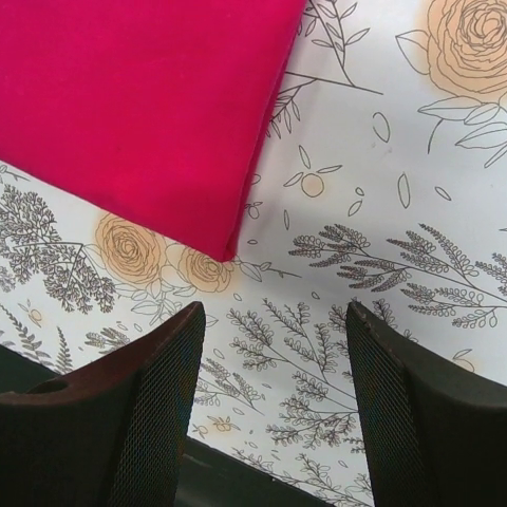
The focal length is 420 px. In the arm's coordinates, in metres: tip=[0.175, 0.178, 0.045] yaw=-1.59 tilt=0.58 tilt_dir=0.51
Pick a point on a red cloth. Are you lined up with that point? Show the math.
Red cloth: pixel (133, 105)
Where the gripper would land: (300, 274)
Error right in the image ≈ -0.068 m
Error up in the image ≈ 0.069 m
Image right, in the arm's axes = (cos(yaw), sin(yaw)) = (cos(-1.59), sin(-1.59)) = (-0.019, -1.000)
Image up, in the arm's axes = (-sin(yaw), cos(yaw)) = (1.000, -0.019)
Move = error right × image right + error up × image up = -0.068 × (-0.019, -1.000) + 0.069 × (1.000, -0.019) = (0.070, 0.067) m
New position = tip + move = (0.175, 0.178) + (0.070, 0.067) = (0.245, 0.245) m
Distance to move = √(0.070² + 0.067²) = 0.097 m
Lined up (within 0.02 m)? 0.097 ≥ 0.02, so no
